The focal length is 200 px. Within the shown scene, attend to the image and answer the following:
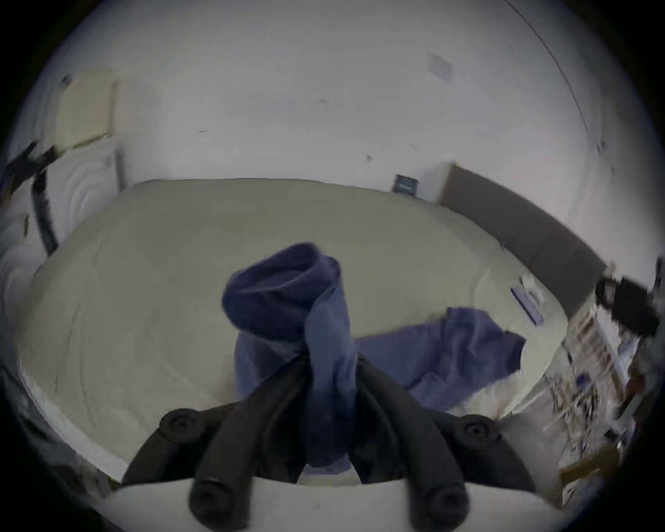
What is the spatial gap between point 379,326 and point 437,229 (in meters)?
0.62

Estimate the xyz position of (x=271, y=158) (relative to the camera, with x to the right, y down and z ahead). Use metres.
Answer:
(-0.336, -0.596, 0.941)

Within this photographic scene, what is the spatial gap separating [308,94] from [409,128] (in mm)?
626

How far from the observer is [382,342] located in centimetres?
27.5

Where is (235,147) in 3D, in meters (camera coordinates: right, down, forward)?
(-0.531, -0.649, 0.852)

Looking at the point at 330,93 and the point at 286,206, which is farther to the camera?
the point at 330,93

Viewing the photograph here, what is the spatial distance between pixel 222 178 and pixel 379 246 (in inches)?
37.86

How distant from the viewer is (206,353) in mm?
217

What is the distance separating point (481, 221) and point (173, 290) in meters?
1.27

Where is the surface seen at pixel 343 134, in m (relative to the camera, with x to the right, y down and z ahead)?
(0.060, -0.736, 0.932)

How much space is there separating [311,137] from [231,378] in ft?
3.63

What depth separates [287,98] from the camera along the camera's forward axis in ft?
2.47

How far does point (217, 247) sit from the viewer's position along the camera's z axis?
40.1 centimetres

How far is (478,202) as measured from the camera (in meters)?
0.87

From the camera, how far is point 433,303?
1.245 feet

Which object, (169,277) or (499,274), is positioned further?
(499,274)

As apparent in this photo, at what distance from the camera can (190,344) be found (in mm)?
219

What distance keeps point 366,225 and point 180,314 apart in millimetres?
565

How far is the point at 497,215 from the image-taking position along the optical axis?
0.75m

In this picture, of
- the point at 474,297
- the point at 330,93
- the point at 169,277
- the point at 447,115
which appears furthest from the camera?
the point at 447,115

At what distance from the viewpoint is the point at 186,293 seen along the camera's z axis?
284 mm

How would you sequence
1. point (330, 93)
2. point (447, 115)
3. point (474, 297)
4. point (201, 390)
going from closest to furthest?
point (201, 390) → point (474, 297) → point (330, 93) → point (447, 115)

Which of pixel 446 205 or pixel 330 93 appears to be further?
pixel 446 205
